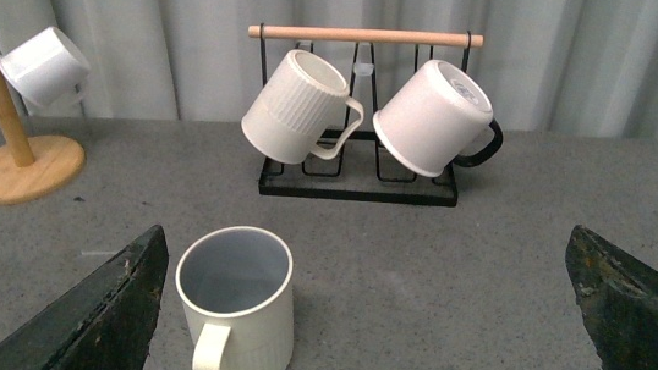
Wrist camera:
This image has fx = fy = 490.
Input: Tell me the distance from the viewpoint to the cup at (234, 275).
Output: 0.401 m
Input: To line the tool tip up with the cup at (234, 275), do you move up or down in the image?
Output: Down
Input: Camera view: the cup at (234, 275) left or right of the gripper?
Output: Left
